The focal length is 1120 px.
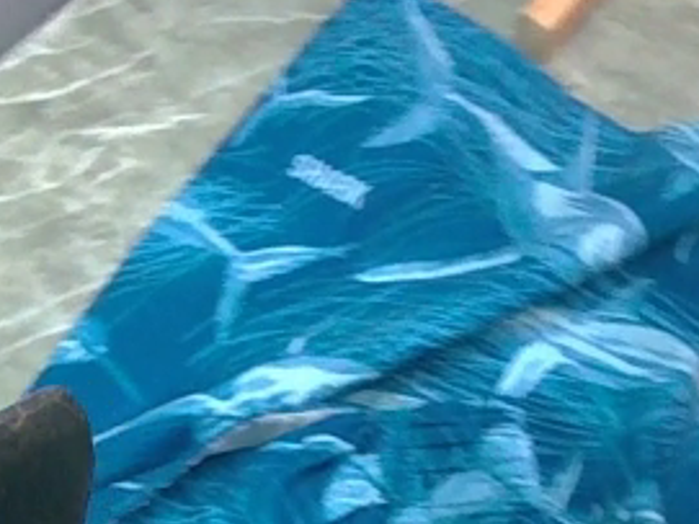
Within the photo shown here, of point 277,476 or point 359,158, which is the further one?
point 359,158

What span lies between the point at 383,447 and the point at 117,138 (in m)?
0.146

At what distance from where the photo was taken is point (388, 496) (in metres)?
0.287

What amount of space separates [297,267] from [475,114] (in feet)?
0.255

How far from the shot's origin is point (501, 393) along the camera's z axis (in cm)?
35.0

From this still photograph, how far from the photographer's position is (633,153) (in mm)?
373

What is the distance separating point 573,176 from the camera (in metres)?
0.371

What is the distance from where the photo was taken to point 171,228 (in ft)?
1.162

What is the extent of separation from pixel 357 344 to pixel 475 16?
0.450 feet

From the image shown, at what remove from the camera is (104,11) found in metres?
0.393

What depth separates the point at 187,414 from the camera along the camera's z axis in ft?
1.059

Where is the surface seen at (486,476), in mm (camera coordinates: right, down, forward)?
(36, 55, 282)

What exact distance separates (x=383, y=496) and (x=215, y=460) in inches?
2.09

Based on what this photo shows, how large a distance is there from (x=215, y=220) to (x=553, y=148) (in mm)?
115

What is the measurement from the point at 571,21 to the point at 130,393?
19.9 centimetres

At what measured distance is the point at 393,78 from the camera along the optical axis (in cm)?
36.3

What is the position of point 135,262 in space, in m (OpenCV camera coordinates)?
(-0.065, 0.000, 0.350)

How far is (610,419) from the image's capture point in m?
0.347

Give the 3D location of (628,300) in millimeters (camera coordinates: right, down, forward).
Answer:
(93, 13, 361)
